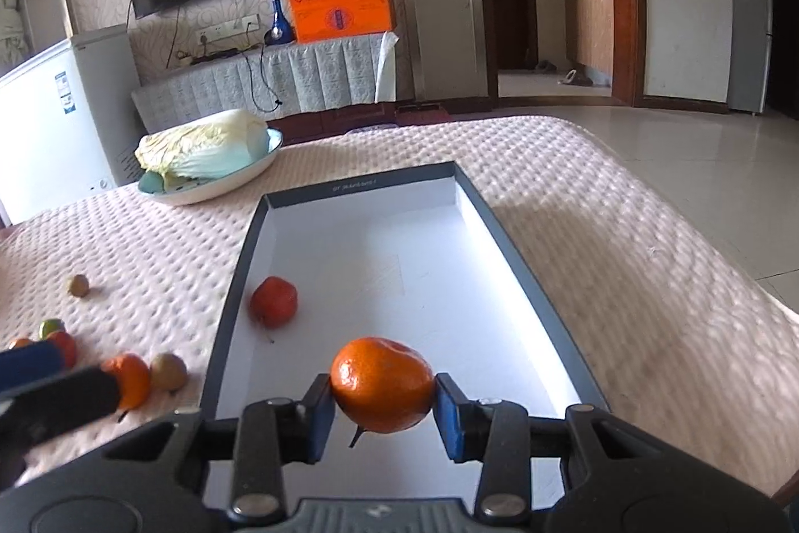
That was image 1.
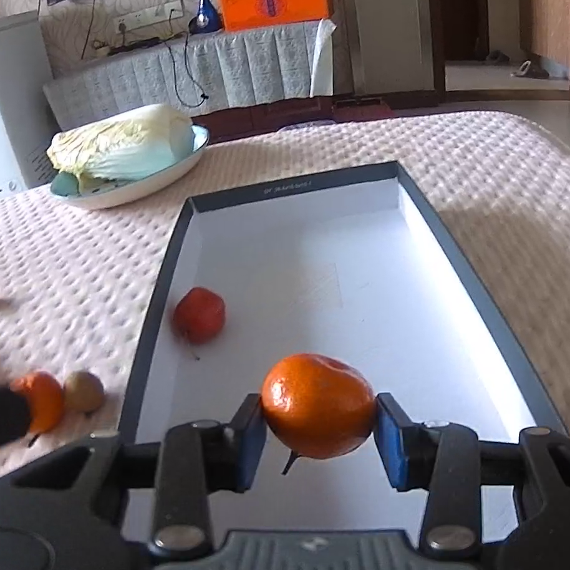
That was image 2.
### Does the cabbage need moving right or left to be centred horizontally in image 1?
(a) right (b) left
a

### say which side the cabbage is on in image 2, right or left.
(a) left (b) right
a

